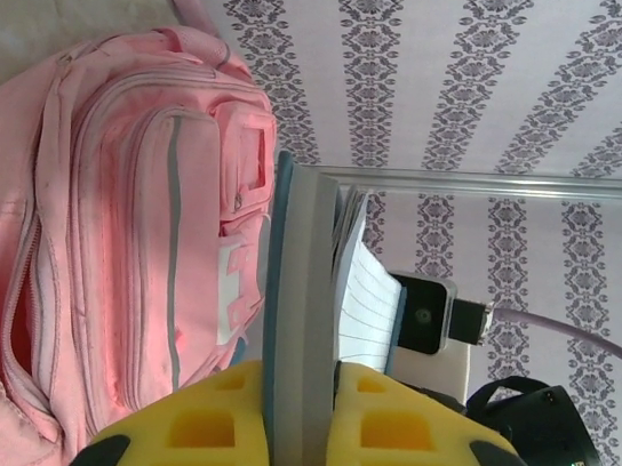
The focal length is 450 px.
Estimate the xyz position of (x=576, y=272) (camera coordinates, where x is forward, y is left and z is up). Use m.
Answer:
(0.848, -0.493, -0.073)

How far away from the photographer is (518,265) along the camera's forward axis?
0.864 m

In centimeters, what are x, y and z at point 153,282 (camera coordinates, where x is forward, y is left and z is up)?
(27.2, 9.6, -3.0)

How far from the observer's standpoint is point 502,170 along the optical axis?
34.62 inches

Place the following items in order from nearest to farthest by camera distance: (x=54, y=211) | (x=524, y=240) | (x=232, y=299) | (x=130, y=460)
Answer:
(x=130, y=460)
(x=54, y=211)
(x=232, y=299)
(x=524, y=240)

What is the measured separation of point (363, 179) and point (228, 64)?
517 millimetres

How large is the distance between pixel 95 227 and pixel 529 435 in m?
0.282

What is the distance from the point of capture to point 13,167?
0.702 feet

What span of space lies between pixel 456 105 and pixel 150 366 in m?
0.573

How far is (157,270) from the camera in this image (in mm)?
275

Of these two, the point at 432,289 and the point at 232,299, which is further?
the point at 232,299

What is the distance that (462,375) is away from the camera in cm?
24.8

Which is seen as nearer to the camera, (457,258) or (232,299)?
(232,299)

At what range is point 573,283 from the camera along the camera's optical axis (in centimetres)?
84.4

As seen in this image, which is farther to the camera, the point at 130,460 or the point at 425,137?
the point at 425,137

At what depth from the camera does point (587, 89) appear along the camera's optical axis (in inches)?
23.92

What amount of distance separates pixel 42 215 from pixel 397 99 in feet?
1.844

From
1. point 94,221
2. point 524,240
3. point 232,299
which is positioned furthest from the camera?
point 524,240

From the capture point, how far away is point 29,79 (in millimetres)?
240

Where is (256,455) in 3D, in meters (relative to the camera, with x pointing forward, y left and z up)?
(0.060, 0.007, -0.030)

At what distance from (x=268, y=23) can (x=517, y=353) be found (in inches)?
27.06

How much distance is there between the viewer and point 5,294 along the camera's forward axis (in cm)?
20.6

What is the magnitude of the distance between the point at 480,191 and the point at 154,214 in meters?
0.768
